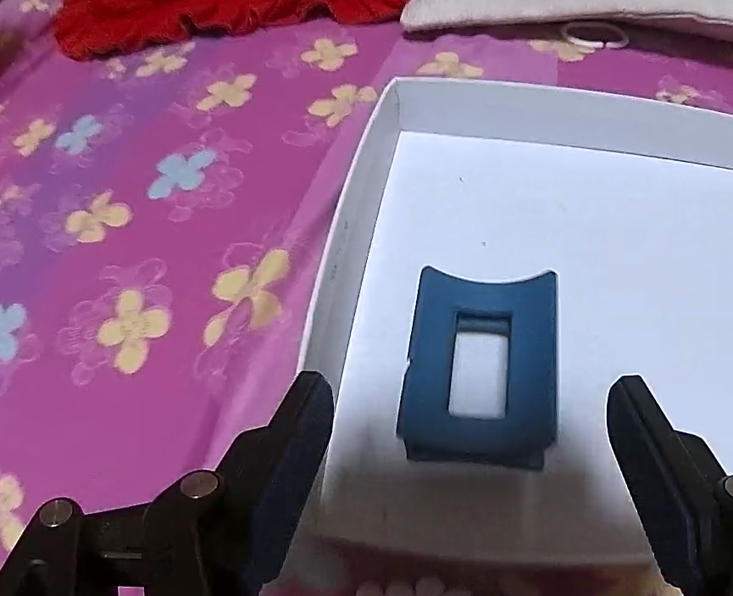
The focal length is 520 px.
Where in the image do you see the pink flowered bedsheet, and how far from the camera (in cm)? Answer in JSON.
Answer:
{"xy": [52, 299], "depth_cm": 22.9}

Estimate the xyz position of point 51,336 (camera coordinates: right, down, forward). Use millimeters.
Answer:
(-152, 21, 217)

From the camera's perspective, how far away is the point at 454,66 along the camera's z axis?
11.65 inches

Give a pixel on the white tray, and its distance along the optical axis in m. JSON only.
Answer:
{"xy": [645, 113], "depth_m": 0.224}

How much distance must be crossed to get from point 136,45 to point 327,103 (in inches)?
8.00

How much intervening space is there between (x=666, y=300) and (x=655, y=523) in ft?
0.471

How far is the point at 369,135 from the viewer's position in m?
0.220

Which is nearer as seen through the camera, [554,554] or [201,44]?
[554,554]

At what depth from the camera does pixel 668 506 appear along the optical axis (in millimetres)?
71

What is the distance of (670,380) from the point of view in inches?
6.82

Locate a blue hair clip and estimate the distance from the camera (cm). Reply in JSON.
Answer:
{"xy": [480, 367], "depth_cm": 18.8}

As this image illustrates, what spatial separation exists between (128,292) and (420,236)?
13.7 cm

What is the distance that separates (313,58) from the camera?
1.048 feet

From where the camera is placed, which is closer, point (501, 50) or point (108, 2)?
point (501, 50)

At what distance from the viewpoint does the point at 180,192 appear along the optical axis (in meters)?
0.259

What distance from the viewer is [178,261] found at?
233mm

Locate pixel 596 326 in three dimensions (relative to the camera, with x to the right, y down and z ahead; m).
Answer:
(0.089, 0.012, 0.190)

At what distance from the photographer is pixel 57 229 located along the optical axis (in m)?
0.256

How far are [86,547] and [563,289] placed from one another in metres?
0.188

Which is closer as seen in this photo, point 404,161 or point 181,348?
point 181,348
